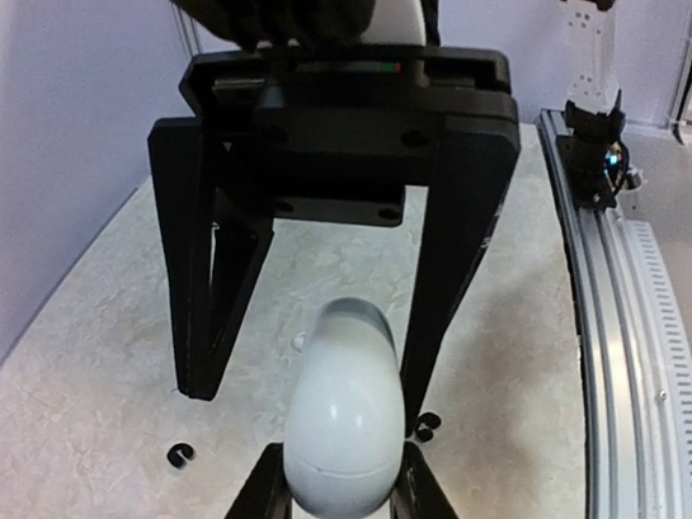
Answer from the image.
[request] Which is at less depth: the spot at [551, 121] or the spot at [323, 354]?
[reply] The spot at [323, 354]
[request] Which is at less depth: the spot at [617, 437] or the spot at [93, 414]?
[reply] The spot at [617, 437]
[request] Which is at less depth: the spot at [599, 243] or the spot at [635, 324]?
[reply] The spot at [635, 324]
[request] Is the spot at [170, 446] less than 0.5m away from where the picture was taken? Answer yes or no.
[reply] Yes
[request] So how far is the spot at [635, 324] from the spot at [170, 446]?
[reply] 0.512m
